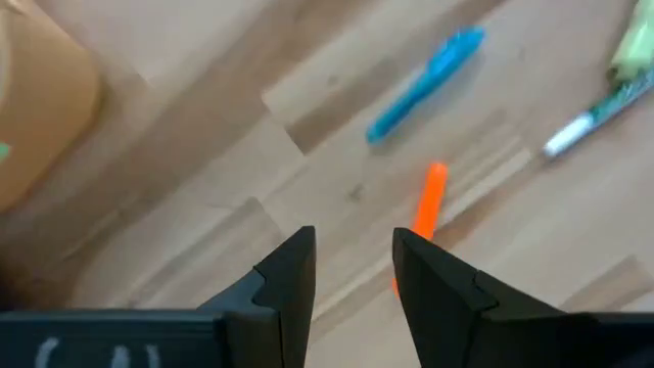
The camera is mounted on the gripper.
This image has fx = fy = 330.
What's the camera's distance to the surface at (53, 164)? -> 19.6 centimetres
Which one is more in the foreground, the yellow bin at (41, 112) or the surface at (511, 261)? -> The yellow bin at (41, 112)
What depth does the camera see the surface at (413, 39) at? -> 19.6 centimetres
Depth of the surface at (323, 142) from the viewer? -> 20.3 centimetres
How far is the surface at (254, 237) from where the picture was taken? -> 21.0 centimetres
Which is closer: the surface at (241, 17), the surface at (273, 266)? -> The surface at (273, 266)
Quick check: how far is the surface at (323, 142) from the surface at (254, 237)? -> 7.4 centimetres
